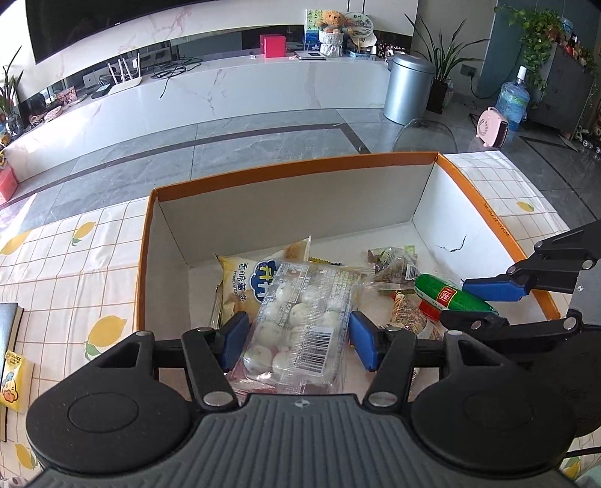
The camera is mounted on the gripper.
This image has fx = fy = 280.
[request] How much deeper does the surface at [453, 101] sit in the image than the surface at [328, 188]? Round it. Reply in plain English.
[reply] Roughly 152 cm farther from the camera.
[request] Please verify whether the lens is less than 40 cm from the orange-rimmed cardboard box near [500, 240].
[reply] Yep
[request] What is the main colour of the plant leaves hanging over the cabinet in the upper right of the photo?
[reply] The hanging leaves are green.
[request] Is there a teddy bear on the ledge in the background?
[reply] Yes, a teddy bear is on the ledge in the background.
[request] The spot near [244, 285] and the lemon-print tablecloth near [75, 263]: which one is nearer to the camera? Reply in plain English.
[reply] That's the spot near [244, 285].
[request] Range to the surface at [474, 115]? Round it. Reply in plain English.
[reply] Depth: 167 cm.
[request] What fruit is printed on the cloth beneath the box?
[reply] Yellow lemons
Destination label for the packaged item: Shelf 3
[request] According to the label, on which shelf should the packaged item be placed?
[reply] The packaged item should be placed on shelf 3.
